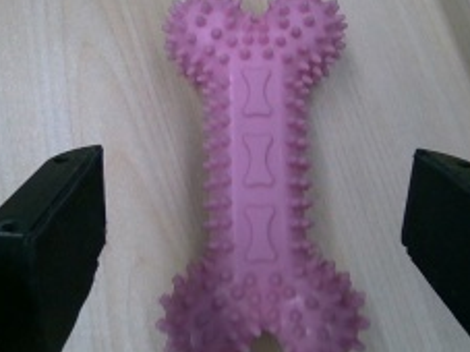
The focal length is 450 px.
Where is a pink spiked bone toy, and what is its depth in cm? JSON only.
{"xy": [261, 286], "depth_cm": 12.1}
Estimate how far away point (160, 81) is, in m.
0.163
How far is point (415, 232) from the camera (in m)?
0.095
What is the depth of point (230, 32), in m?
0.141
